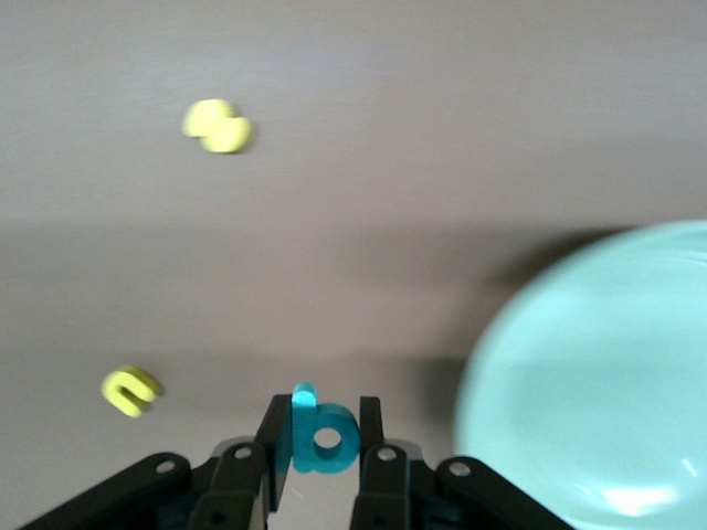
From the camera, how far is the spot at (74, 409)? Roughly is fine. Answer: 248 millimeters
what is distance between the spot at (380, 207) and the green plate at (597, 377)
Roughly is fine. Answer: 138 millimeters
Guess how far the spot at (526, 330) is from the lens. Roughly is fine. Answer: 202 millimeters
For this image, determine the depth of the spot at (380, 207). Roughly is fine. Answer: 207 millimeters
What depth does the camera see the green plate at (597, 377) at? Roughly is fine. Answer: 213 millimeters
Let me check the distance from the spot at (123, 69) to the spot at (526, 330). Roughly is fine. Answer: 229 millimeters
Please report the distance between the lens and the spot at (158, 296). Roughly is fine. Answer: 227 millimeters
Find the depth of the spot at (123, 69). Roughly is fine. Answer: 203 millimeters
